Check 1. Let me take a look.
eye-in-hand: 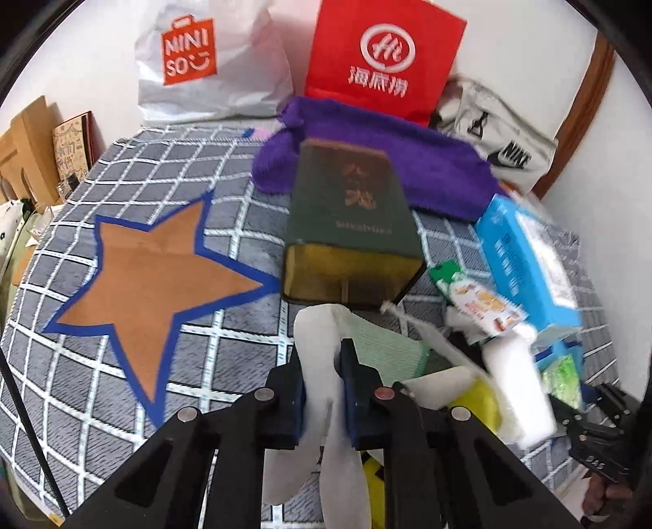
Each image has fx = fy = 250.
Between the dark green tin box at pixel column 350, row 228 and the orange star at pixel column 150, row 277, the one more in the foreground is the dark green tin box.
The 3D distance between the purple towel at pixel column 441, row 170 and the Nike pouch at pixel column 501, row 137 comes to 19.1 cm.
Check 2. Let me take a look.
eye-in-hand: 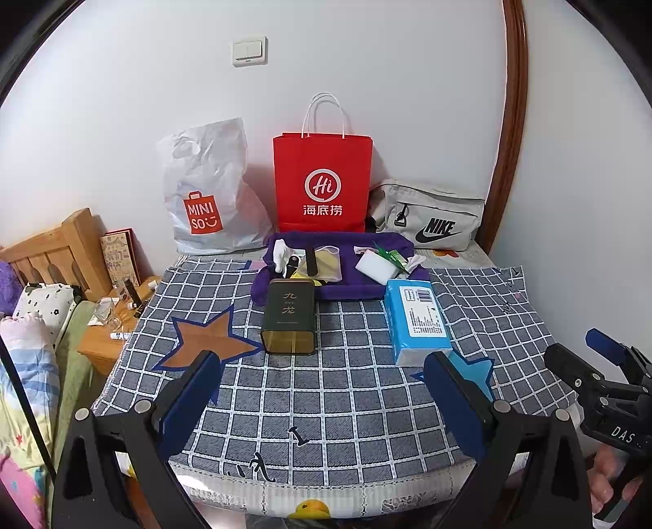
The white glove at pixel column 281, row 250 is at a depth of 53.1 cm.
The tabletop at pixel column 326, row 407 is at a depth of 32.0 cm.
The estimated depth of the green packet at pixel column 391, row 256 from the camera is 55.5 cm.
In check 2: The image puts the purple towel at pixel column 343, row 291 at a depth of 46.8 cm.
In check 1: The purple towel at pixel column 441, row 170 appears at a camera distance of 32.6 cm.
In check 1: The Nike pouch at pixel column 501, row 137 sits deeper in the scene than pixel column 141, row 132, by 8.1 cm.
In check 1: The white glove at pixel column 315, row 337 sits 11.4 cm from the camera.
